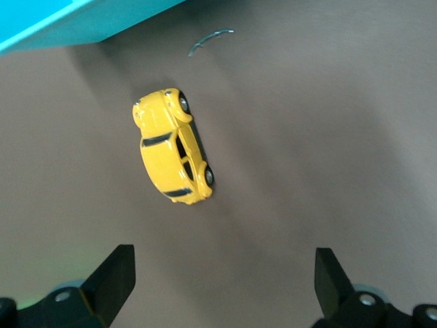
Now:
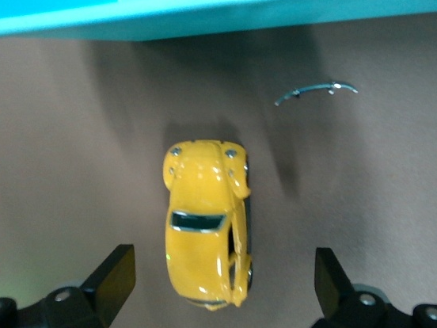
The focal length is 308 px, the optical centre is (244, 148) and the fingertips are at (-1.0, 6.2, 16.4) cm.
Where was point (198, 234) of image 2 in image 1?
[157, 145]
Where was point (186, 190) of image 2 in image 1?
[147, 123]
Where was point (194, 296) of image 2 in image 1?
[168, 189]
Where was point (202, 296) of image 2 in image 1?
[172, 188]
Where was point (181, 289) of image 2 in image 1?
[158, 184]
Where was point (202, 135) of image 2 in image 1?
[153, 90]
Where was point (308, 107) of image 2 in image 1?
[208, 51]
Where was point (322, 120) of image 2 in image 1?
[218, 58]
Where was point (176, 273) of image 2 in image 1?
[152, 174]
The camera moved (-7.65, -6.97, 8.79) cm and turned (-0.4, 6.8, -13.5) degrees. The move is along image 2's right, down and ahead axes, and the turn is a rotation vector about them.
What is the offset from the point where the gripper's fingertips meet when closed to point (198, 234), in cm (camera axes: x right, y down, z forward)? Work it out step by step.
In image 1: (157, 145)
Lens distortion: small
With the camera's turn undone = (157, 145) rotated by (0.4, -6.8, 13.5) degrees = (120, 117)
Parallax in y = 117 - 234 = -117 px
Pixels from centre = 117 - 148 = -31 px
Depth = (focal length * move down - pixels from centre * move ahead) / parallax = (308 * (-6.97) - (-31) * 8.79) / (-117) = (-2146.76 - (-272.49)) / (-117) = -1874.27 / (-117) = 16.0 cm
Right of the camera = (x - centre x) * depth / focal length = (198 - 244) * 16.0 / 308 = -2.4 cm
Down from the camera = (y - centre y) * depth / focal length = (234 - 148) * 16.0 / 308 = 4.5 cm
Offset = (right, down, depth) - fingertips = (-2.4, 4.5, 16.0) - (-1.0, 6.2, 16.4) = (-1.4, -1.7, -0.4) cm
Would the fingertips close on that exact spot? maybe
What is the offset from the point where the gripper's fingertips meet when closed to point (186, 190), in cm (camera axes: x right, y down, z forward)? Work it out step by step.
In image 1: (147, 123)
Lens distortion: small
With the camera's turn undone = (147, 123) rotated by (0.4, -6.8, 13.5) degrees = (115, 92)
Parallax in y = 92 - 190 = -98 px
Pixels from centre = 92 - 148 = -56 px
Depth = (focal length * move down - pixels from centre * move ahead) / parallax = (308 * (-6.97) - (-56) * 8.79) / (-98) = (-2146.76 - (-492.24)) / (-98) = -1654.52 / (-98) = 16.9 cm
Right of the camera = (x - centre x) * depth / focal length = (186 - 244) * 16.9 / 308 = -3.2 cm
Down from the camera = (y - centre y) * depth / focal length = (190 - 148) * 16.9 / 308 = 2.3 cm
Offset = (right, down, depth) - fingertips = (-3.2, 2.3, 16.9) - (-1.0, 6.2, 16.4) = (-2.2, -3.9, 0.5) cm
Would the fingertips close on that exact spot? no
